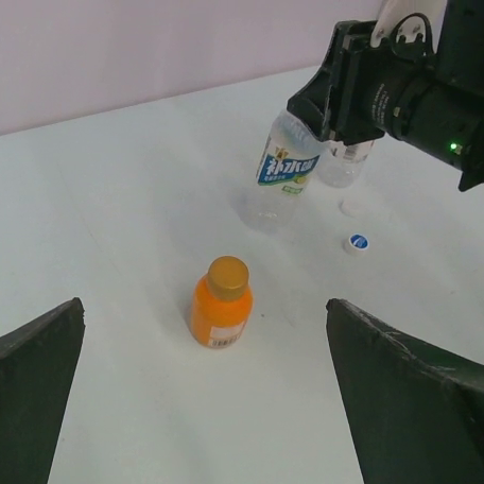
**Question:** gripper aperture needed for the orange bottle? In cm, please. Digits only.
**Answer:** 6.0

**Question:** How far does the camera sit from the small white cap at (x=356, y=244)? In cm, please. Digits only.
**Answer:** 57.5

